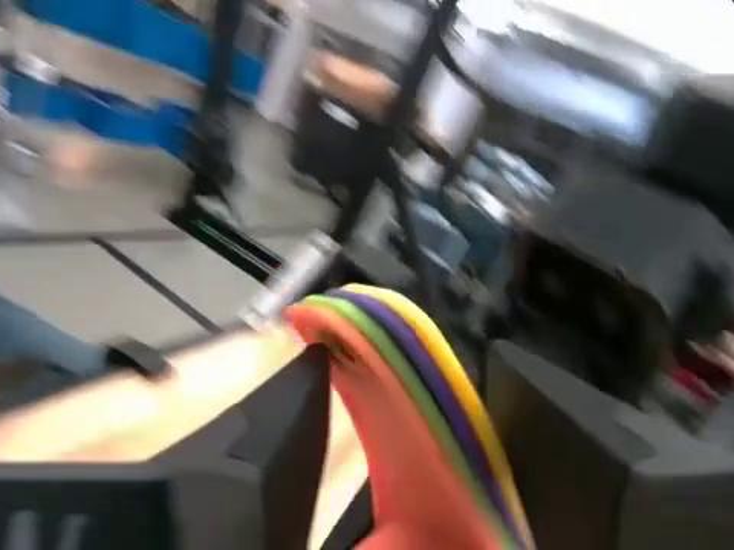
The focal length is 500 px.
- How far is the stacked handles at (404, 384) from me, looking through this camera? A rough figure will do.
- About 9 cm.
